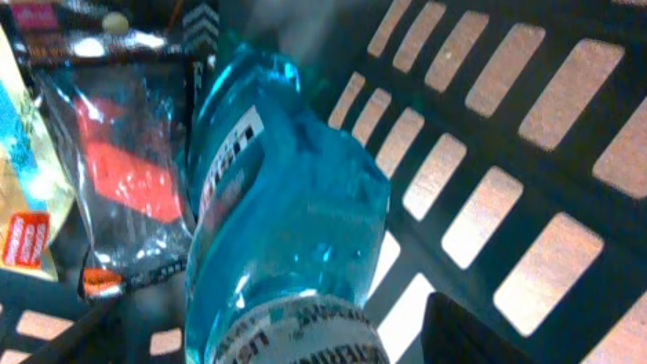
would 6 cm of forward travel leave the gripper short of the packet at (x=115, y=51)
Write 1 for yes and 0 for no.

1

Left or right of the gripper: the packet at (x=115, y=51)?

Left.

